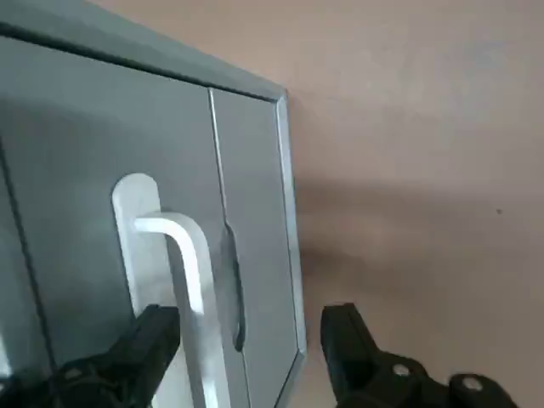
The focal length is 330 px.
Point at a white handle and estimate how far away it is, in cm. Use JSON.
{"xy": [134, 197], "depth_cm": 15.5}
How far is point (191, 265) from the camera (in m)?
0.151
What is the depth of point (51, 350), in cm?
11.7
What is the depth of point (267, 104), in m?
0.342
